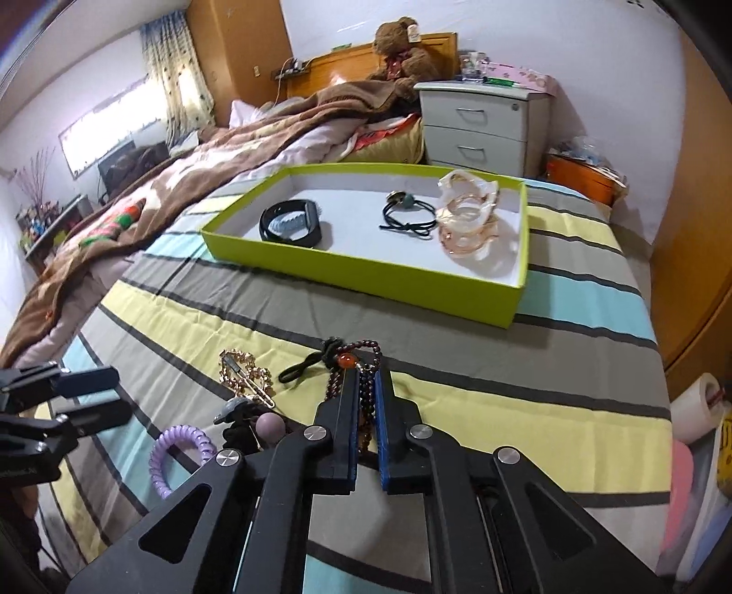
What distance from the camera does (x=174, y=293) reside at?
0.231m

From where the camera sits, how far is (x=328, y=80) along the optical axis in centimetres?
141.6

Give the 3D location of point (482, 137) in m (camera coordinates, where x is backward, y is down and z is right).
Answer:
(-0.737, -0.553, 0.386)

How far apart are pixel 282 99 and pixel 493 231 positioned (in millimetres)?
2327

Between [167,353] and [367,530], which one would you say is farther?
[167,353]

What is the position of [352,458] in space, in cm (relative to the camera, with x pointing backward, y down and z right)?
(-7.0, 4.2, -0.3)

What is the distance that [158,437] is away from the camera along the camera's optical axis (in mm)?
132

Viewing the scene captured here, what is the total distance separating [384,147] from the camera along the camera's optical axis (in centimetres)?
85.1

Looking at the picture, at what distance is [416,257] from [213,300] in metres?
0.167

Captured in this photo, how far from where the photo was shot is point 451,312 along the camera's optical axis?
16.1 cm

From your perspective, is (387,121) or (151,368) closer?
(151,368)

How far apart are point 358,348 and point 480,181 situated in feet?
0.563

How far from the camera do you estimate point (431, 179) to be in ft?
0.831

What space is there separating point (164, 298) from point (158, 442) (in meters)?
0.158

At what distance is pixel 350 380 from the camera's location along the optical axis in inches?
4.22

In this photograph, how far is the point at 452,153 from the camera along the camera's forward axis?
2.828 feet

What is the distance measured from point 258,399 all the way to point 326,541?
84 millimetres

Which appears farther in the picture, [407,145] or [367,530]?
[407,145]

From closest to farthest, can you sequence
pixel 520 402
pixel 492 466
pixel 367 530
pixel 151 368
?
1. pixel 492 466
2. pixel 367 530
3. pixel 520 402
4. pixel 151 368

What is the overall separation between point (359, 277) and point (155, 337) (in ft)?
0.612

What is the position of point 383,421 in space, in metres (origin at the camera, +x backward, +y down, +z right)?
(-0.085, 0.037, 0.006)

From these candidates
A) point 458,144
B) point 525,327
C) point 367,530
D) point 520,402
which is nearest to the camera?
point 367,530

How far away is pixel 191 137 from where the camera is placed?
182.4cm
